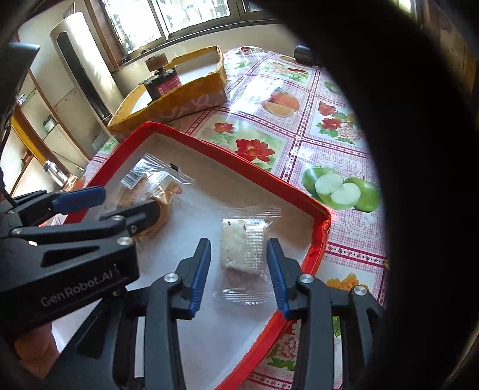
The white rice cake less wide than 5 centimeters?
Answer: Yes.
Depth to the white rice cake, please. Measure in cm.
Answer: 11.5 centimeters.
